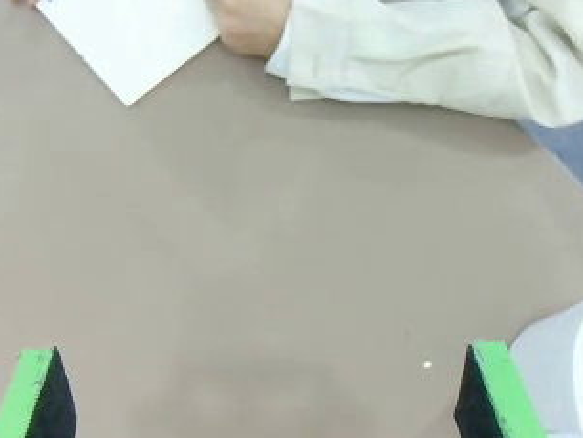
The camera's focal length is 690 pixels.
Q: Which is closer to where the photo was taken from, pixel (148, 393) or pixel (257, 58)?
A: Pixel (148, 393).
Q: How far would I have to move to get from pixel (257, 58) to pixel (295, 289) in a straight line?
A: 7.9 in.
Q: Can you tell how far pixel (543, 264) is from the camera?
A: 21.5 in.
Q: 60 in: is pixel (234, 79) farther than that from the camera?
A: No.
Q: Tell me the distance from the viewpoint to pixel (262, 410).
A: 19.9 in.
